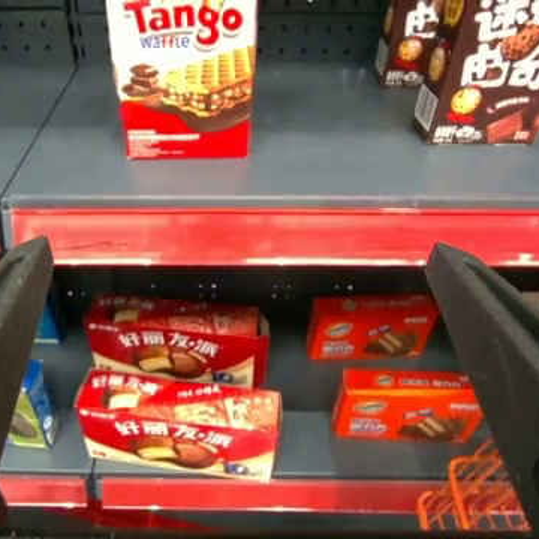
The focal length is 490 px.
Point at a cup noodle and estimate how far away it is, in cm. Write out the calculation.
Position in the image: (183, 39)
Endpoints: (116, 79), (252, 79)
Size in the image = 252 - 116 = 136 px
Actual size ≈ 9.6 cm
Depth = focal length * actual size / size in the image = 490 * 9.6 / 136 = 34.6 cm
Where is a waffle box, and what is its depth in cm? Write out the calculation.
Position in the image: (159, 421)
Endpoints: (78, 413), (278, 437)
Size in the image = sqrt((278 - 78)^2 + (437 - 413)^2) = 201 px
Actual size ≈ 22.9 cm
Depth = focal length * actual size / size in the image = 490 * 22.9 / 201 = 55.8 cm
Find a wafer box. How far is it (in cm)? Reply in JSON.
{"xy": [399, 404], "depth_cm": 58.8}
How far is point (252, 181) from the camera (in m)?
0.35
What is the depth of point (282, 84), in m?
0.49
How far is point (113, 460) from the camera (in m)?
0.62
